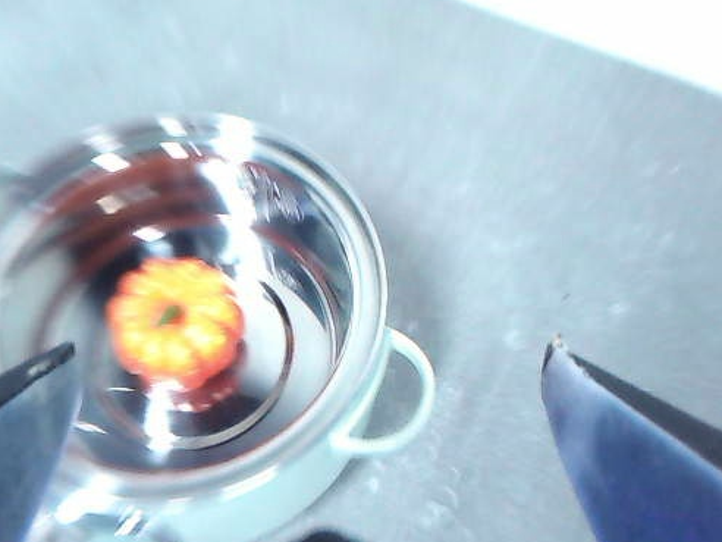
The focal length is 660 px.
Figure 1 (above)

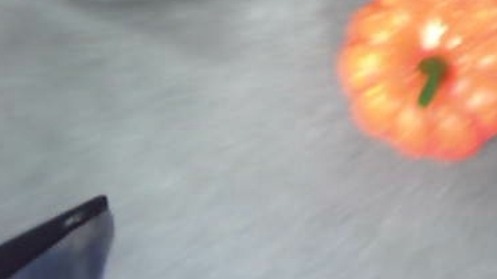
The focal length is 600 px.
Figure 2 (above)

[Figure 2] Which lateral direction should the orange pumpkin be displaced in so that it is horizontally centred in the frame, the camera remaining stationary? left
